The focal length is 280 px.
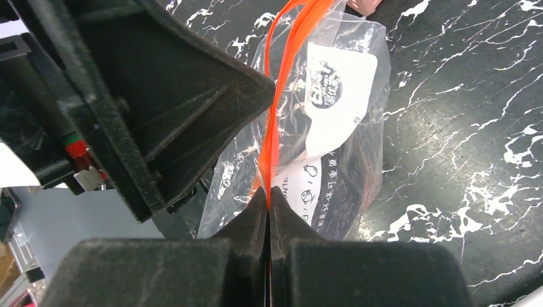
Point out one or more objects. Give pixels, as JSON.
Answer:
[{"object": "eggplant", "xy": [358, 185]}, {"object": "white printed label", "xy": [336, 83]}]

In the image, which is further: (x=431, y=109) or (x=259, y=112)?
(x=431, y=109)

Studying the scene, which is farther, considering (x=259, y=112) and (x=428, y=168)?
(x=428, y=168)

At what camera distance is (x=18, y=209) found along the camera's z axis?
668mm

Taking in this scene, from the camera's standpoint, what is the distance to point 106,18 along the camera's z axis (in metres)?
0.068

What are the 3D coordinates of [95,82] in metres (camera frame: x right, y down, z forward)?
(-0.041, -0.017, 0.064)

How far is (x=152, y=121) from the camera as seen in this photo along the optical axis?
3.68 inches

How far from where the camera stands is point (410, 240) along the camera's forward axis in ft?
1.077

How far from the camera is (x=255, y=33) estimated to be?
0.396 metres

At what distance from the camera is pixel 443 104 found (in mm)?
308

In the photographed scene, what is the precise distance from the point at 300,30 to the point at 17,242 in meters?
0.904

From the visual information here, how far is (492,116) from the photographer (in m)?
0.291

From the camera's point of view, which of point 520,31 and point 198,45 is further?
point 520,31

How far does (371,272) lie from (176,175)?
0.089 metres

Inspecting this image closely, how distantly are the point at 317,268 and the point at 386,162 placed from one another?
33.0cm

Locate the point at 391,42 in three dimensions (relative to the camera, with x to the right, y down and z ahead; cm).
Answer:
(14.2, -13.5, 32.6)

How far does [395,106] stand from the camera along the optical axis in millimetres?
328

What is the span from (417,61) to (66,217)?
0.717 m
